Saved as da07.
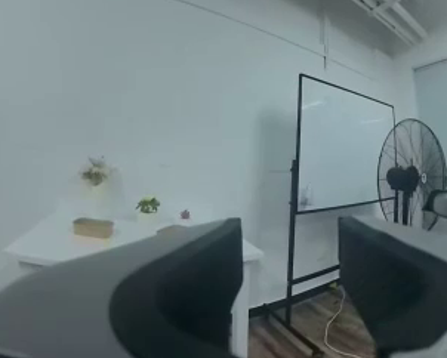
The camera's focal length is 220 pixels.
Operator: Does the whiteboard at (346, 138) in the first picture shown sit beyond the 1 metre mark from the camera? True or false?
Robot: true
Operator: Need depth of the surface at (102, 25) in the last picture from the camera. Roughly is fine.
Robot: 1.1 metres
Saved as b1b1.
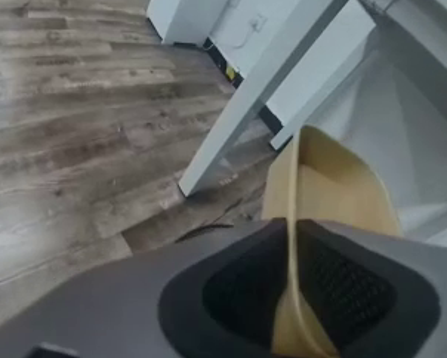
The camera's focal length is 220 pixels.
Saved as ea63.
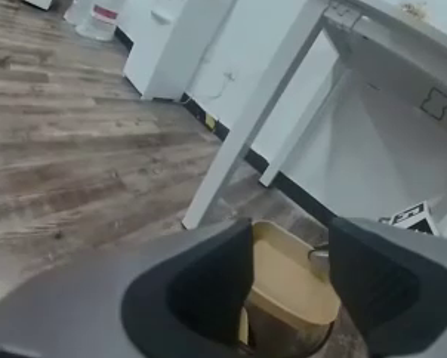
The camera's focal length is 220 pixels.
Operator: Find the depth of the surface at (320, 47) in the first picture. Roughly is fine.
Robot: 1.7 metres
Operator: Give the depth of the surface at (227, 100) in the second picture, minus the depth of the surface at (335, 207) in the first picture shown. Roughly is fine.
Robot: -0.4 metres
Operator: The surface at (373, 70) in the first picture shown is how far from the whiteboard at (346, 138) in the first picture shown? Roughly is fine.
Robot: 1.4 metres
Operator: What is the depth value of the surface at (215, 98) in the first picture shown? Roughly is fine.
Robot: 1.4 metres
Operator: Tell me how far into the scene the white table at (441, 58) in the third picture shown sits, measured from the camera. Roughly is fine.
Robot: 0.2 metres
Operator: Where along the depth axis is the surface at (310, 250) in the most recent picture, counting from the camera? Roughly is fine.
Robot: 0.3 metres
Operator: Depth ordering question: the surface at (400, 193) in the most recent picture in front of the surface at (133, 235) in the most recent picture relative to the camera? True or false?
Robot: false
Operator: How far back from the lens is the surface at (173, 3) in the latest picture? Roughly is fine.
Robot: 0.9 metres
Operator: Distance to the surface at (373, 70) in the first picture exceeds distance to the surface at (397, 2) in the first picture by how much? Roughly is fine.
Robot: 0.8 metres
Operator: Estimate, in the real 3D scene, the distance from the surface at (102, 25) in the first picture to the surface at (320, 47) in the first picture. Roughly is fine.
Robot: 1.8 metres
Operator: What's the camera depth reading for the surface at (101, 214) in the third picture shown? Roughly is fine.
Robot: 0.6 metres
